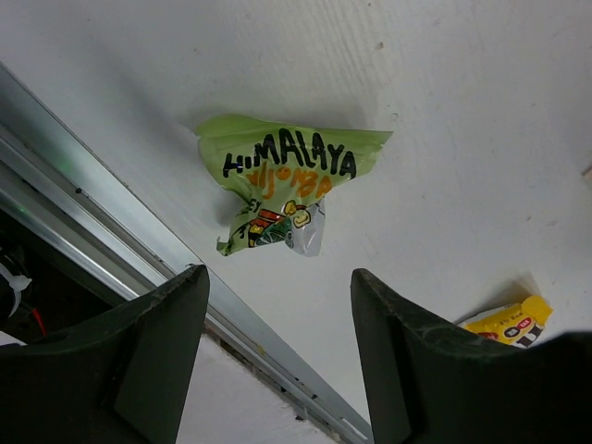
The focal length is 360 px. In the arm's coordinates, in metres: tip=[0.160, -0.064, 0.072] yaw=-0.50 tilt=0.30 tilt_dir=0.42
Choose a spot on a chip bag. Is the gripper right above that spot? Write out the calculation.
Chip bag: pixel (282, 166)
Going straight down, the gripper lands at: (269, 233)
Offset right in the image ≈ 0.009 m
Offset up in the image ≈ 0.025 m
Image right, in the arm's axes = (cos(yaw), sin(yaw)) = (cos(-0.50), sin(-0.50)) = (0.878, -0.479)
Image up, in the arm's axes = (-sin(yaw), cos(yaw)) = (0.479, 0.878)
Move = offset right × image right + offset up × image up = 0.009 × (0.878, -0.479) + 0.025 × (0.479, 0.878) = (0.020, 0.018) m
Target = tip + move = (0.160, -0.064) + (0.020, 0.018) = (0.180, -0.046) m
Length of the move = √(0.020² + 0.018²) = 0.027 m
Lined up (within 0.02 m)? 0.027 ≥ 0.02, so no
